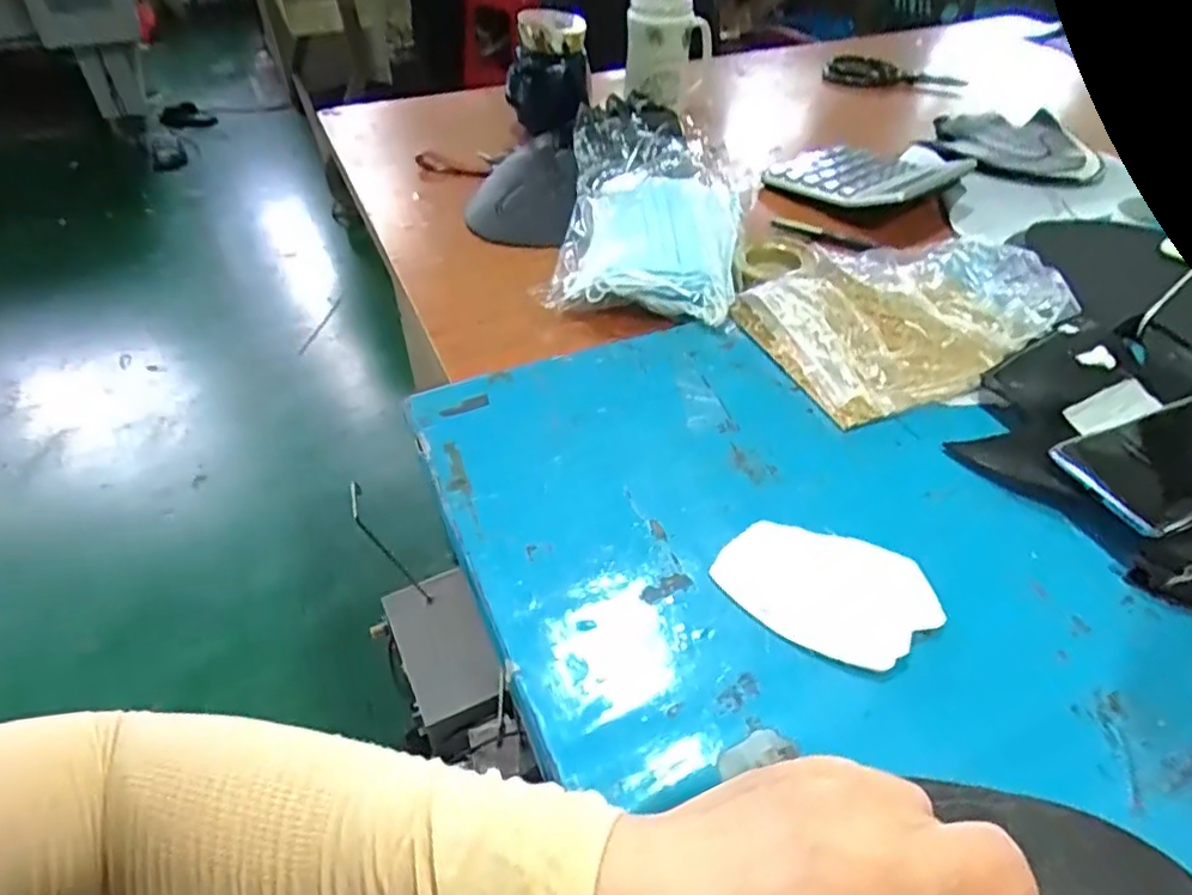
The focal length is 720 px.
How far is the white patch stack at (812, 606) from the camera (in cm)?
36.9
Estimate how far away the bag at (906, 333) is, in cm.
54.4
